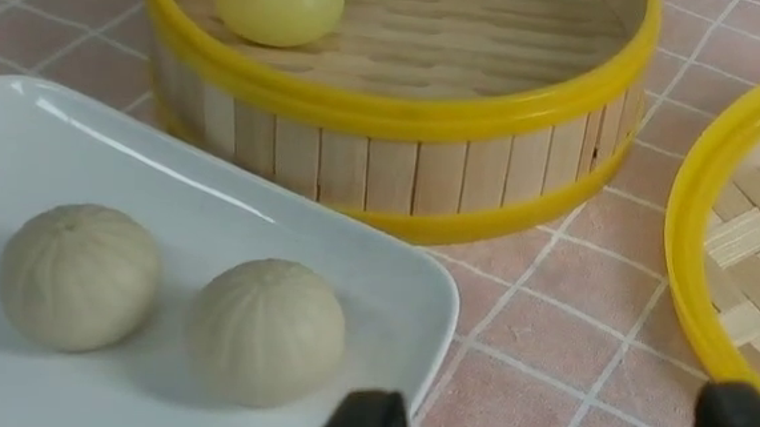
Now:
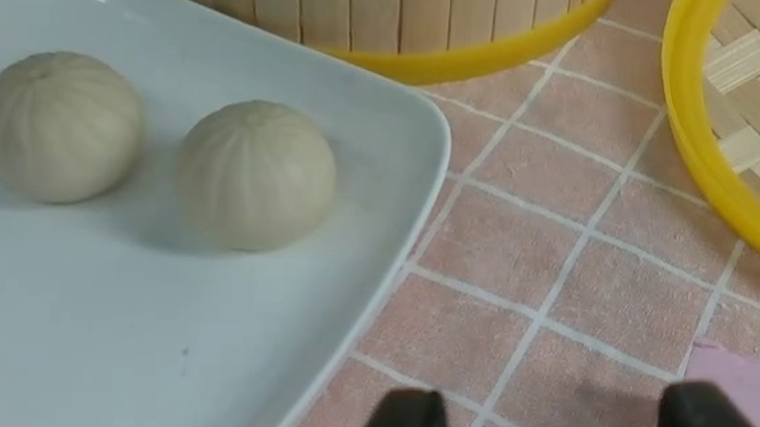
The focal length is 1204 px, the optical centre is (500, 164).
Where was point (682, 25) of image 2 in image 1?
[685, 199]
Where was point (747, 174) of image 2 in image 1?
[746, 349]
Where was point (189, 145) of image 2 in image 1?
[205, 301]
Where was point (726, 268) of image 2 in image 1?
out of view
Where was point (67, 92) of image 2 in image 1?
[91, 244]
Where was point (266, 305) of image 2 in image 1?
out of view
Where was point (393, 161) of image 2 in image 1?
[401, 322]
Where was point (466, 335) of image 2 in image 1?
out of view
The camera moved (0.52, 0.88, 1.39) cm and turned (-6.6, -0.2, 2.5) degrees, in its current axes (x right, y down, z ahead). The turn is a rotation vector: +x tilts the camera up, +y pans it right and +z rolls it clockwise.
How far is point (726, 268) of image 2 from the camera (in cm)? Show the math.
Same point in image 1: out of view, so can't triangulate
Estimated depth ≈ 41.2 cm
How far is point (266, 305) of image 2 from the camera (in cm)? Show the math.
Same point in image 1: out of view, so can't triangulate
Estimated depth ≈ 38.2 cm
